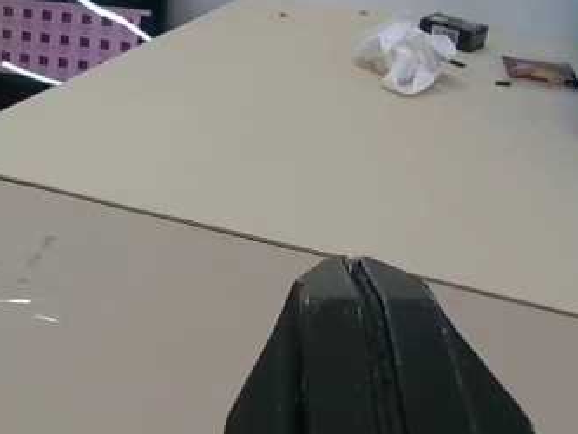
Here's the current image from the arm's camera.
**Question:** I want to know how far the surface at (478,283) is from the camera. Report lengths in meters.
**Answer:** Around 0.265m.

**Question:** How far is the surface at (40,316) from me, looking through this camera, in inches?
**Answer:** 9.0in, roughly.

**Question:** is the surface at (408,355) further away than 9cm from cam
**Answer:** No.

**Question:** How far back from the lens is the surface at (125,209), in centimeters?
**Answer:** 30.6cm or so.

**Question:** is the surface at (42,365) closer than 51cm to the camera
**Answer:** Yes.

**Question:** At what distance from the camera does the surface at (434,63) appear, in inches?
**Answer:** About 19.8in.

